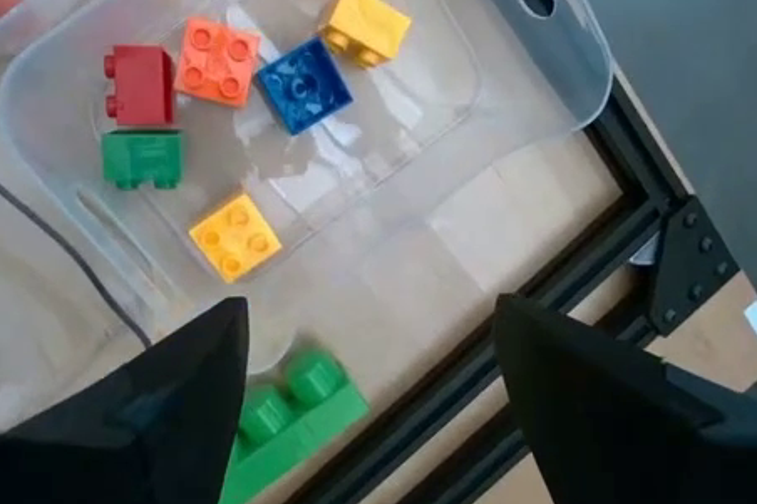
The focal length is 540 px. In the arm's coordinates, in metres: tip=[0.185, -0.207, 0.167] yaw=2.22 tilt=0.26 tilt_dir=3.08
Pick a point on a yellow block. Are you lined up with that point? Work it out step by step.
Yellow block: pixel (235, 236)
Going straight down, the gripper lands at: (282, 220)
Error right in the picture ≈ -0.025 m
Error up in the picture ≈ -0.003 m
Picture right, in the arm's axes = (cos(yaw), sin(yaw)) = (cos(2.22), sin(2.22)) = (-0.605, 0.797)
Picture up, in the arm's axes = (-sin(yaw), cos(yaw)) = (-0.797, -0.605)
Move = error right × picture right + error up × picture up = -0.025 × (-0.605, 0.797) + (-0.003) × (-0.797, -0.605) = (0.018, -0.018) m
New position = tip + move = (0.185, -0.207) + (0.018, -0.018) = (0.203, -0.225) m
Length of the move = √(0.018² + (-0.018)²) = 0.025 m
Lined up (within 0.02 m)? 0.025 ≥ 0.02, so no
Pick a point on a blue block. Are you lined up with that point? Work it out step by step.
Blue block: pixel (302, 81)
Going straight down, the gripper lands at: (282, 220)
Error right in the picture ≈ 0.007 m
Error up in the picture ≈ 0.067 m
Picture right, in the arm's axes = (cos(yaw), sin(yaw)) = (cos(2.22), sin(2.22)) = (-0.605, 0.797)
Picture up, in the arm's axes = (-sin(yaw), cos(yaw)) = (-0.797, -0.605)
Move = error right × picture right + error up × picture up = 0.007 × (-0.605, 0.797) + 0.067 × (-0.797, -0.605) = (-0.058, -0.035) m
New position = tip + move = (0.185, -0.207) + (-0.058, -0.035) = (0.127, -0.242) m
Length of the move = √((-0.058)² + (-0.035)²) = 0.068 m
Lined up (within 0.02 m)? 0.068 ≥ 0.02, so no
